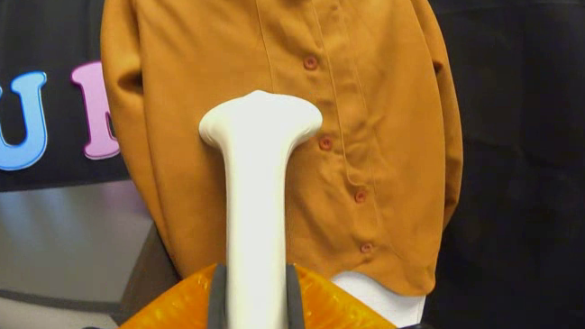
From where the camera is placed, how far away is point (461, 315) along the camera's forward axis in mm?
734

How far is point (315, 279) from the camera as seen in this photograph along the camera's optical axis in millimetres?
125

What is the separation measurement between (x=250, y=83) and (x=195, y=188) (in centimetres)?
13.6

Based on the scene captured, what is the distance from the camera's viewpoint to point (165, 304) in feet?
0.32

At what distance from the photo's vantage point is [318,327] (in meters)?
0.09

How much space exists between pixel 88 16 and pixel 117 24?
621 millimetres

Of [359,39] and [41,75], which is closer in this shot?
[359,39]

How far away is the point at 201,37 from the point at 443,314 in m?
1.13

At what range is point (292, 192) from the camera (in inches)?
12.21

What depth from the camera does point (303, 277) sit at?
130 millimetres

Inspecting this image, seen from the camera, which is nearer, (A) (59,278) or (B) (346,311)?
(B) (346,311)

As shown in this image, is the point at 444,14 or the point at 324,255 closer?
the point at 324,255

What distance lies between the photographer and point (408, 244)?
0.36 metres

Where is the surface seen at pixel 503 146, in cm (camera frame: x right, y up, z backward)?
(53.8, 3.7, -60.8)

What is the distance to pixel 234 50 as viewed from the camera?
0.28 metres

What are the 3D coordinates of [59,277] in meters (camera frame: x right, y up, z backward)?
(-0.174, -0.107, -0.159)

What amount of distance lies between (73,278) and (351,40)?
1.249 ft

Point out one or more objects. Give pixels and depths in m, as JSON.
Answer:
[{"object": "buttoned placket", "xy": [337, 143], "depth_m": 0.322}, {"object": "garment steamer", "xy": [256, 202], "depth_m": 0.151}, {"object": "rust-orange shirt", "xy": [286, 60], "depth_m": 0.294}]
